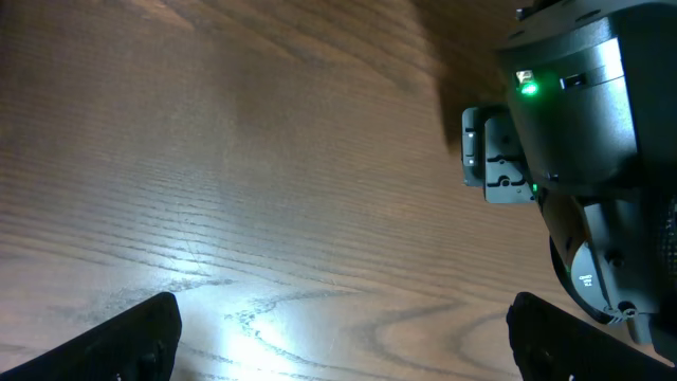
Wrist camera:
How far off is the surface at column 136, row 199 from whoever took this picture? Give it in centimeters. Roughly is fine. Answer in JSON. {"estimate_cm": 25}
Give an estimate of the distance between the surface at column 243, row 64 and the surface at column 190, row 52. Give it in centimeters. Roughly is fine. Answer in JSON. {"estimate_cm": 4}
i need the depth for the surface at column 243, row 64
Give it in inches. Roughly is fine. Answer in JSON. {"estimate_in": 10}
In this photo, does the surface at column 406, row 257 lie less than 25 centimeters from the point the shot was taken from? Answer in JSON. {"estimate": false}
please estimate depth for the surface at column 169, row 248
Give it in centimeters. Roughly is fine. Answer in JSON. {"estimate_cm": 26}
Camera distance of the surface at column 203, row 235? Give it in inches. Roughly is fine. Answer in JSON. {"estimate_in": 11}
